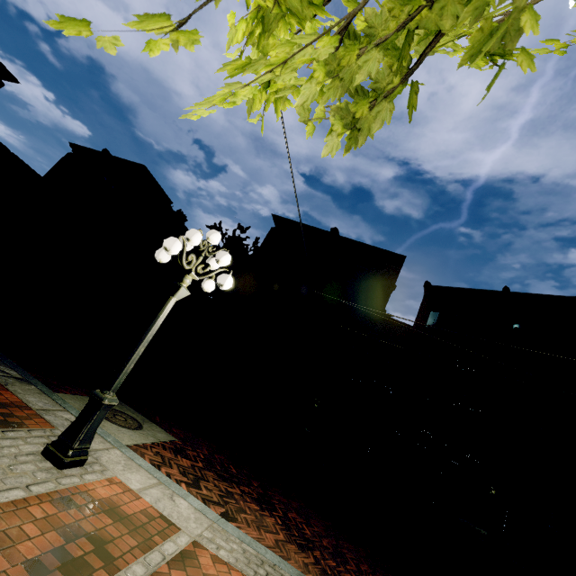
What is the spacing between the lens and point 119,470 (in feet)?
13.4

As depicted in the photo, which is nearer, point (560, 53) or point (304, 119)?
point (304, 119)

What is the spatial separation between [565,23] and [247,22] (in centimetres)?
11441

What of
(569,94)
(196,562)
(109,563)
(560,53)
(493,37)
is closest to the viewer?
(493,37)

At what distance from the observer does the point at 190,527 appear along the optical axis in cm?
363

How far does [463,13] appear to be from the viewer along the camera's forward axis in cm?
72

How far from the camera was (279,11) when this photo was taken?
111cm

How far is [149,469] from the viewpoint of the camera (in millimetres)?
4523

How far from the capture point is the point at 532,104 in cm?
7506

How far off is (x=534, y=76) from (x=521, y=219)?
36.3 metres

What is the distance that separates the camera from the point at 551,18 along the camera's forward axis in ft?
232

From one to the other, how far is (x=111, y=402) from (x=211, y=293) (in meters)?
14.6

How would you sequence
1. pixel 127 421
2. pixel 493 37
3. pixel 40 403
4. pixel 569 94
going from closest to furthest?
pixel 493 37, pixel 40 403, pixel 127 421, pixel 569 94

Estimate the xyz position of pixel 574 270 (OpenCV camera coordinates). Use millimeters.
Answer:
(68863, -4216, 69188)

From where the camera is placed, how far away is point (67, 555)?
2445mm

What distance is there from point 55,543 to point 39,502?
1.87 feet

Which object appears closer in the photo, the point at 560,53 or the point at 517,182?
the point at 560,53

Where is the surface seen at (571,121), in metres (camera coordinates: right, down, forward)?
(70.00, -41.16, 71.00)

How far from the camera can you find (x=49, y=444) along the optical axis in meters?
3.59

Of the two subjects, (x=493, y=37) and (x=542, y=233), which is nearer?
(x=493, y=37)

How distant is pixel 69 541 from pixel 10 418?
2.38 meters

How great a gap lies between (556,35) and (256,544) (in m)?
115

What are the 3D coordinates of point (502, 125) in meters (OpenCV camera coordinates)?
(58.69, -44.42, 78.75)
